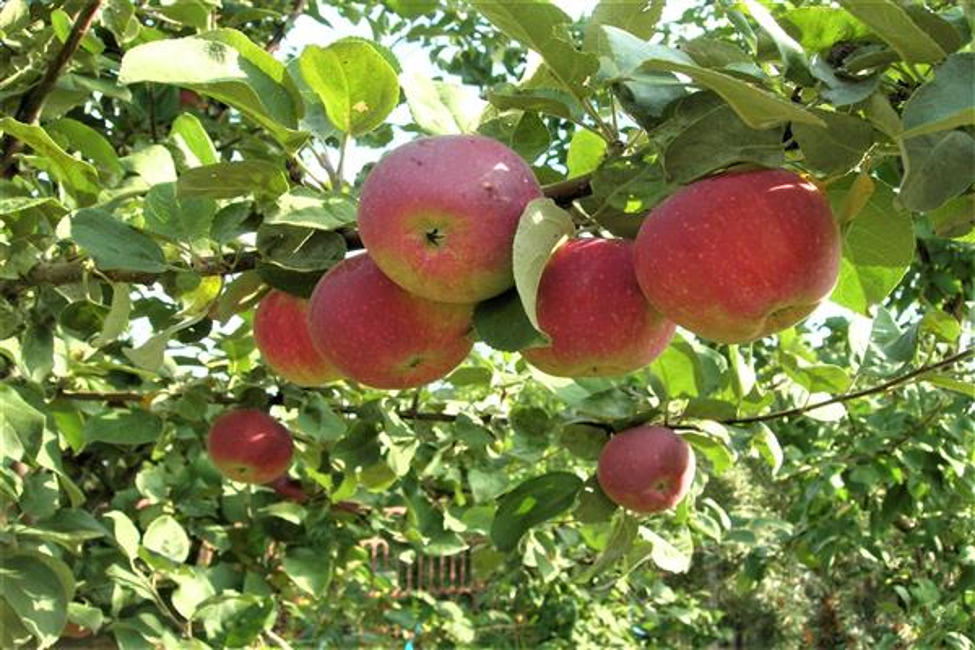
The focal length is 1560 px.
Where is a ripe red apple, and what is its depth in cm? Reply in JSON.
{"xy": [740, 254], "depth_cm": 59.7}
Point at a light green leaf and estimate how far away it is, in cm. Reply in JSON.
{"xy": [740, 96], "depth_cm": 54.1}
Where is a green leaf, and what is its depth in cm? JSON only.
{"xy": [223, 77], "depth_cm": 63.3}
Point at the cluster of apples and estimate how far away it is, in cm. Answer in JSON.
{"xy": [582, 286], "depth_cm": 62.6}
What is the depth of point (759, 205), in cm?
59.5
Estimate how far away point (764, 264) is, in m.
0.599
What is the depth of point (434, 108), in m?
0.711
